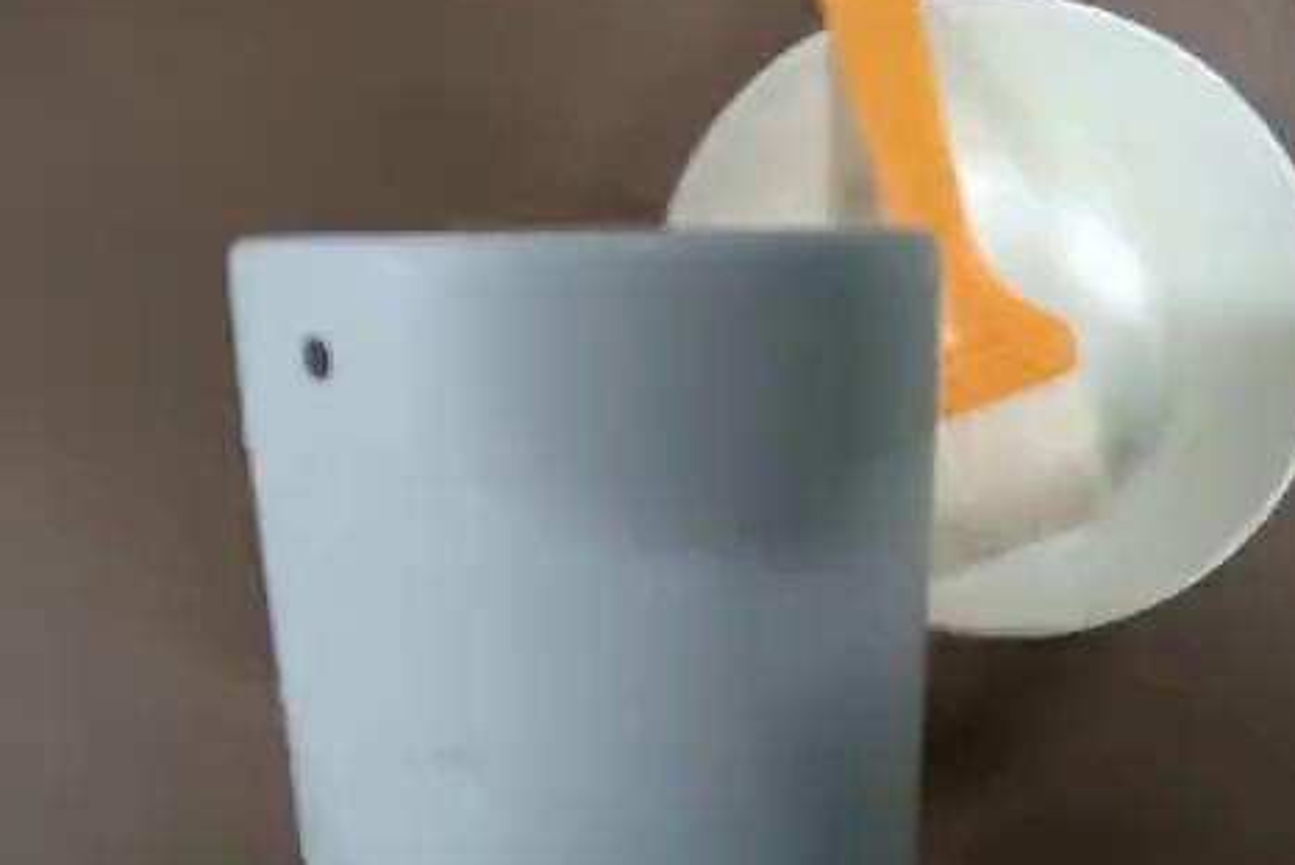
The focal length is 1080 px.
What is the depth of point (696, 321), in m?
0.07
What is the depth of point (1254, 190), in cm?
19.5
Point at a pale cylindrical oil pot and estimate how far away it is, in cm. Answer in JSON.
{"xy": [601, 660], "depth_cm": 7.2}
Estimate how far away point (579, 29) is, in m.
0.25
